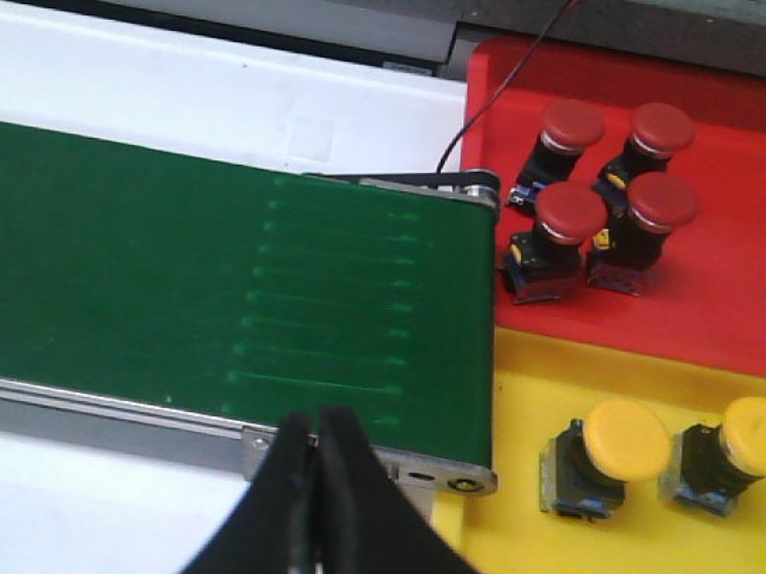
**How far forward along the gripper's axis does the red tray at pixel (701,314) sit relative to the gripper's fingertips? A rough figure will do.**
Around 12 in to go.

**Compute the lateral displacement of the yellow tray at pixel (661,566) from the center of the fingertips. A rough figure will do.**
It comes to 7 in right.

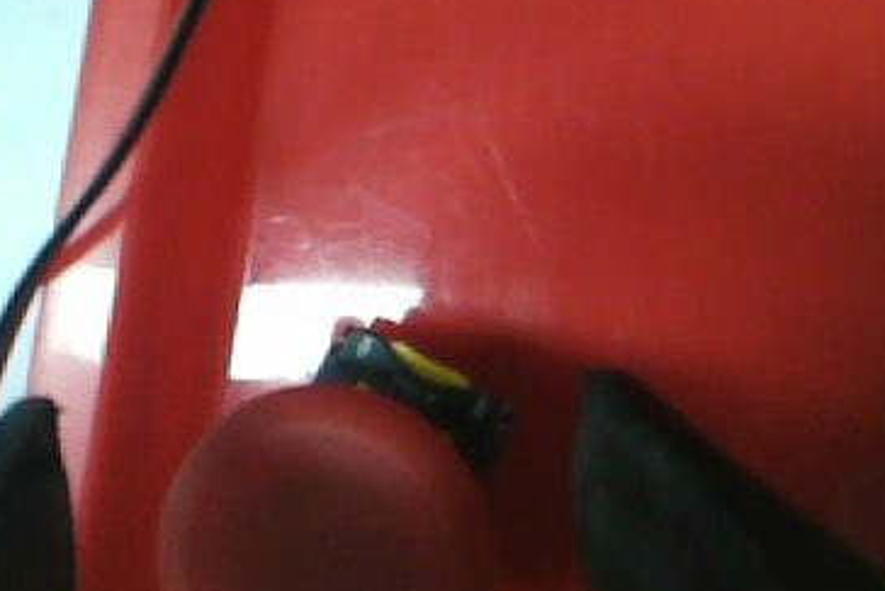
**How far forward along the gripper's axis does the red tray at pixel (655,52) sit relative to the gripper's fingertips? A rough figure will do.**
Around 4 in to go.

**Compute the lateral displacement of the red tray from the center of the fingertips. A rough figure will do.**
It comes to 2 in right.

